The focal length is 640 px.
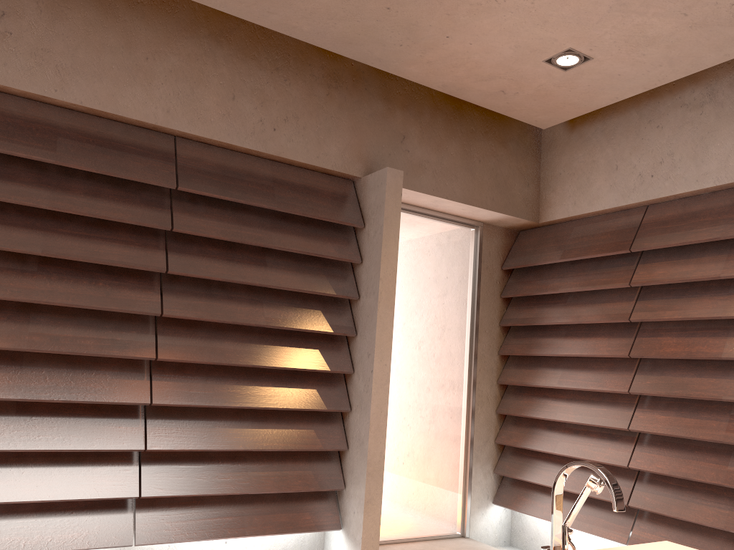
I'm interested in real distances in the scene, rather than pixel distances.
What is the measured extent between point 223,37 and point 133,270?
122cm

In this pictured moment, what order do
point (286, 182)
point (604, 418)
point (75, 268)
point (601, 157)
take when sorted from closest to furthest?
point (75, 268) → point (286, 182) → point (604, 418) → point (601, 157)

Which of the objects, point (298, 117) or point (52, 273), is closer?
point (52, 273)

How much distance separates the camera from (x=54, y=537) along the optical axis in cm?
246

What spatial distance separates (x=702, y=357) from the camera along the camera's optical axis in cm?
302

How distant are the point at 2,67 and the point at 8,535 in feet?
6.01

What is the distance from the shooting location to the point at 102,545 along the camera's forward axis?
2.53 meters

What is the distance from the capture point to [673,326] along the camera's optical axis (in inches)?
128

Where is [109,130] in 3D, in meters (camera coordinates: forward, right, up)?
(2.81, -1.14, 0.64)

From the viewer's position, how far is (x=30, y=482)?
2.45m

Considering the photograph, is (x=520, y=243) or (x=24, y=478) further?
(x=520, y=243)

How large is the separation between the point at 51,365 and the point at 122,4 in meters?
1.61

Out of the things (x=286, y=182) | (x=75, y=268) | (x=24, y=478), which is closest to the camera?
(x=24, y=478)

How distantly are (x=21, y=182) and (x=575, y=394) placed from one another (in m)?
3.04

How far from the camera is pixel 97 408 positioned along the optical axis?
2.65 m

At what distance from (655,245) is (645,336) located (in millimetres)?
481

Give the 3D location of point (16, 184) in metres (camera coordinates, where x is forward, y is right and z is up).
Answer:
(2.52, -1.39, 0.36)

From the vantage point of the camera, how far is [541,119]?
12.3 ft

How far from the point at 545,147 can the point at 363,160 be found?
1.42 metres

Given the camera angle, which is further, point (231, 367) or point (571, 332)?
point (571, 332)

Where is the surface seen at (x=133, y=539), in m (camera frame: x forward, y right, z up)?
(2.76, -1.01, -1.15)

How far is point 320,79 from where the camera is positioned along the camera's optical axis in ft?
11.0

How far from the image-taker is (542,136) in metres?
4.22
